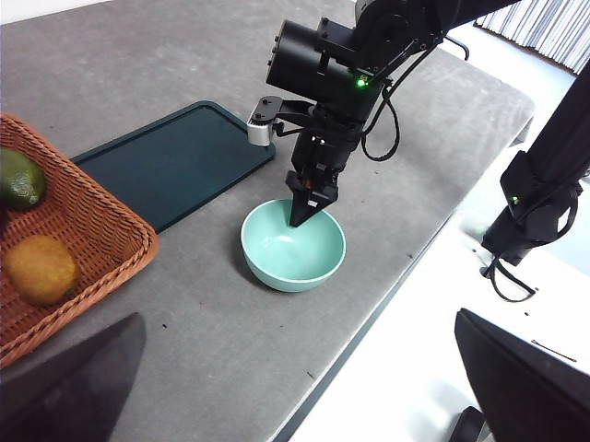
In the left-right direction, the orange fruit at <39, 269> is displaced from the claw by twenty-four centimetres to the left.
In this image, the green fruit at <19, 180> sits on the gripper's left.
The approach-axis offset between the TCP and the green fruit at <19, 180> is thirty-three centimetres.
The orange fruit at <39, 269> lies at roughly thirty-nine centimetres from the camera.
